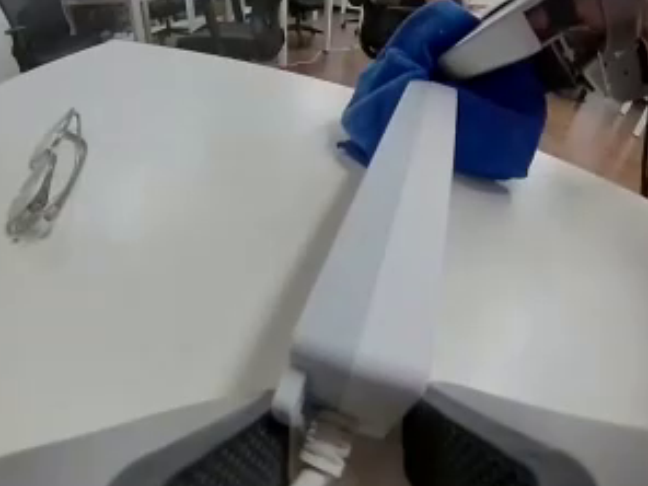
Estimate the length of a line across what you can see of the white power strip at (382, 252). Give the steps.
Physical size: about 3.3 cm
Endpoints: (337, 234), (441, 275)
Apparent size = sqrt((441 - 337)^2 + (275 - 234)^2) = 112 px
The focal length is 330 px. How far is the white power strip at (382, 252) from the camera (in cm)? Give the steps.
Distance = focal length * physical size / apparent size = 330 * 3.3 / 112 = 9.7 cm
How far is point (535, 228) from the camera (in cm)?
18.8
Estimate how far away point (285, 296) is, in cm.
14.0
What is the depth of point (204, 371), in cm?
11.2
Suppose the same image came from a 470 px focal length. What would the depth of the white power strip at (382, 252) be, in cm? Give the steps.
Distance = focal length * physical size / apparent size = 470 * 3.3 / 112 = 13.8 cm
